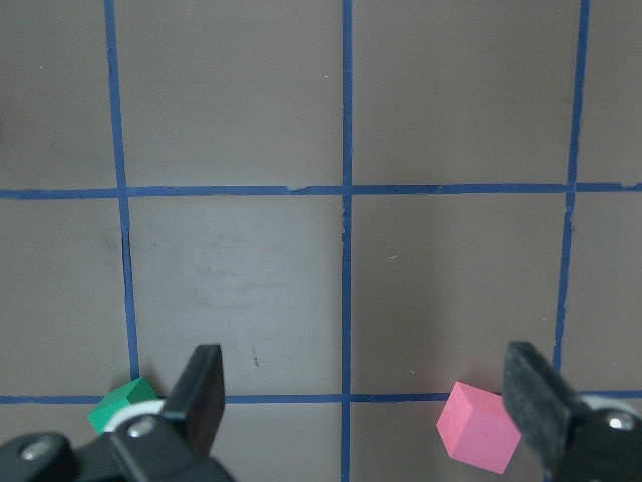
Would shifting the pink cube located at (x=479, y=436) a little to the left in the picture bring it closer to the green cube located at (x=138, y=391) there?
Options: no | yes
yes
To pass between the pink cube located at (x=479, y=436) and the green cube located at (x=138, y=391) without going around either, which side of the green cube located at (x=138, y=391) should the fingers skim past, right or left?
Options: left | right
right
